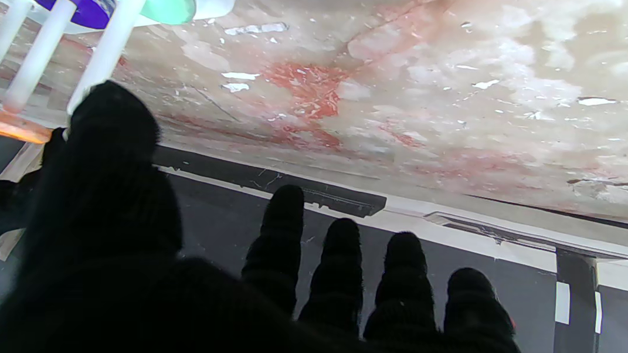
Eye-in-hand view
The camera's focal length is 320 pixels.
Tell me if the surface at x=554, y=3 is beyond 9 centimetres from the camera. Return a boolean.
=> true
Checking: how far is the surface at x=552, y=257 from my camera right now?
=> Depth: 49.9 centimetres.
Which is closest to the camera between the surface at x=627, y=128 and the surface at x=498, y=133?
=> Pretty sure it's the surface at x=627, y=128.
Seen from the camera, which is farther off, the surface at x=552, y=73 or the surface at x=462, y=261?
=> Farther: the surface at x=462, y=261
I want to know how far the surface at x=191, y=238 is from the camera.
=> About 65.6 centimetres.
